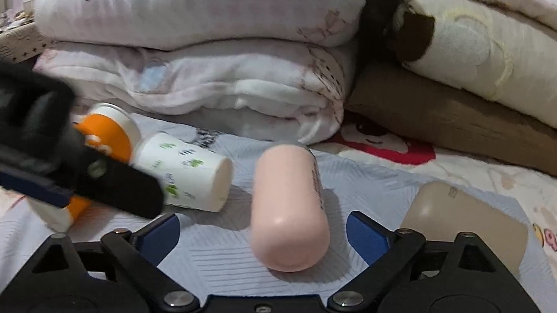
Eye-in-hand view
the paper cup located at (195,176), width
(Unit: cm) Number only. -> 5.8
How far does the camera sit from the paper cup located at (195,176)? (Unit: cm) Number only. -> 23.9
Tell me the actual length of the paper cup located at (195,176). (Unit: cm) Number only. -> 9.6
